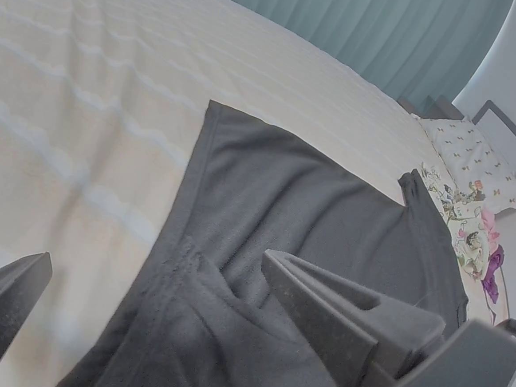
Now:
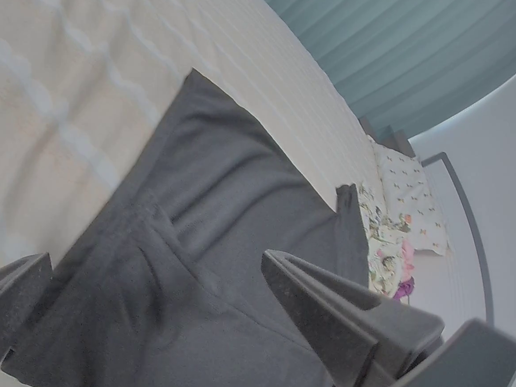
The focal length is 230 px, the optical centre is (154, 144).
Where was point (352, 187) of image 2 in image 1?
[415, 173]
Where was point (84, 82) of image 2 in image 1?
[103, 140]
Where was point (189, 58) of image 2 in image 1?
[205, 91]
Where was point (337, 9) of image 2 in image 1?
[336, 0]
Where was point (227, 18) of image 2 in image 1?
[234, 43]
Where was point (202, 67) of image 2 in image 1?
[221, 97]
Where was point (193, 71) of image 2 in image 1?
[212, 103]
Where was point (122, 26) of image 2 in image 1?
[131, 78]
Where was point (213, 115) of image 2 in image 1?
[244, 141]
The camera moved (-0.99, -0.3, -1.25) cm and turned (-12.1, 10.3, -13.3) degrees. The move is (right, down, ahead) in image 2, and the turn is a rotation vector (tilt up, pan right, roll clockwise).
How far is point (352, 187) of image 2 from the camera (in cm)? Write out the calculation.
Same point in image 1: (415, 173)
Lens distortion: too large to triangulate
Depth by eye ≈ 44.0 cm
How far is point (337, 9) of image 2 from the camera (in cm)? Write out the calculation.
Same point in image 1: (336, 0)
Lens distortion: too large to triangulate
Depth by eye ≈ 103.1 cm
